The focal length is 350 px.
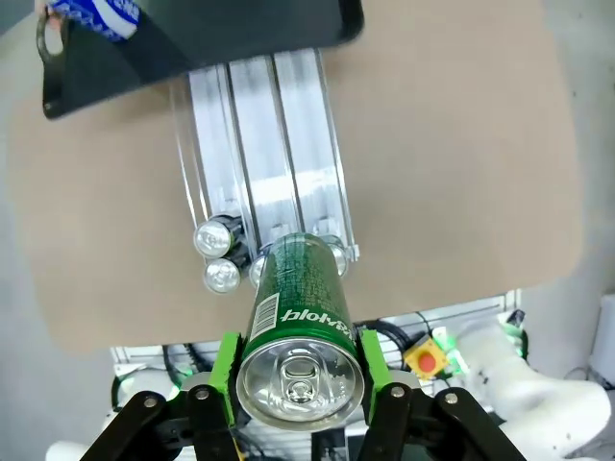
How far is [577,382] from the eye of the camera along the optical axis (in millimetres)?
433

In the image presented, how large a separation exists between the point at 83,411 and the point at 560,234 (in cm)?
261.5

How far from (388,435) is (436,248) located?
1.740 feet

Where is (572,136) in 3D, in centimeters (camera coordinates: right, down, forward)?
(51.0, -19.7, 51.9)

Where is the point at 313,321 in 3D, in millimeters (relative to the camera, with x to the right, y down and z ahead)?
(2, 30, 124)

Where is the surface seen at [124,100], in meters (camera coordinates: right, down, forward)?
(-0.334, -0.252, 0.543)

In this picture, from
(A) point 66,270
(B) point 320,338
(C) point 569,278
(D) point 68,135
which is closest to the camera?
(B) point 320,338

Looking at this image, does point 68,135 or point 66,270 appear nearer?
point 68,135

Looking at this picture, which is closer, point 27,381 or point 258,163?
point 258,163

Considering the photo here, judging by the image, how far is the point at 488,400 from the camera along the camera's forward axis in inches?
22.37

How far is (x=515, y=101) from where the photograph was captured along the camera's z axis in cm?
51.6

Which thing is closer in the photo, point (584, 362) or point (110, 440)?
point (110, 440)

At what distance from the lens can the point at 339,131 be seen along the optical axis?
0.542 meters

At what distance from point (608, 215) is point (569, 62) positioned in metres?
0.851

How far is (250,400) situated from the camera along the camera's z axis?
11.4 centimetres

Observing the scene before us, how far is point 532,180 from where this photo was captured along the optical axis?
540mm

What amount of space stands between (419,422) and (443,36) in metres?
0.608

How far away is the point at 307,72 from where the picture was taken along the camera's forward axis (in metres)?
0.519

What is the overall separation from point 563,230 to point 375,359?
0.649 meters

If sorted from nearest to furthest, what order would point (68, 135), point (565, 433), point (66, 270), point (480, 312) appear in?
point (565, 433) → point (68, 135) → point (66, 270) → point (480, 312)

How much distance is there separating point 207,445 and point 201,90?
0.563 metres

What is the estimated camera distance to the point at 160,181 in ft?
1.867

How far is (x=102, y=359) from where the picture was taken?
5.547 ft
